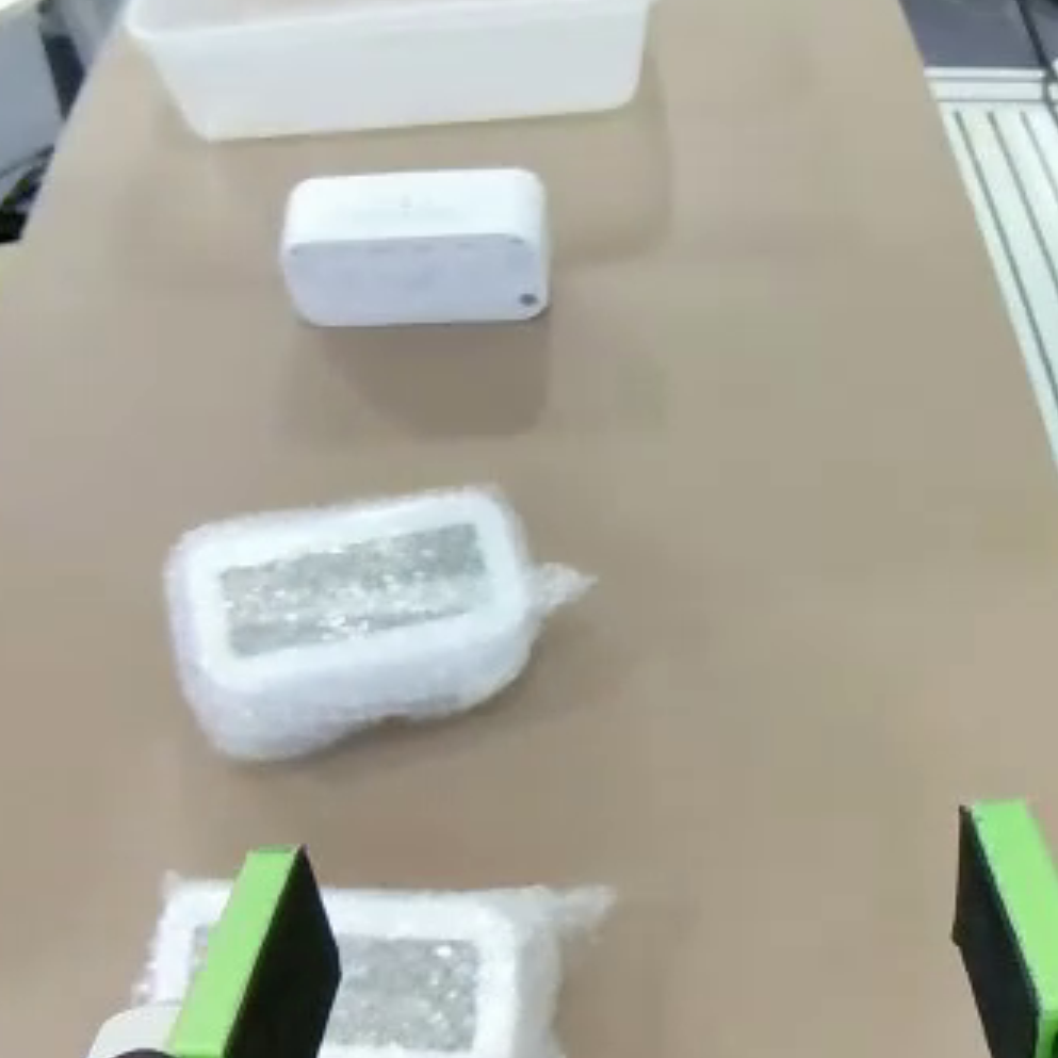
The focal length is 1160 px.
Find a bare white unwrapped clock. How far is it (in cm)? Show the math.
Pixel: (417, 250)
Edge pixels: (282, 247), (548, 247)
Span in pixels = 548 - 282 = 266 px
Physical span ≈ 13.4 cm
Distance = focal length · physical span / span in pixels = 1160 · 13.4 / 266 = 58.4 cm
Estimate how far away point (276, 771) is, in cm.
48.7
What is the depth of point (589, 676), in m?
0.51
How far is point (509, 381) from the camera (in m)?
0.59
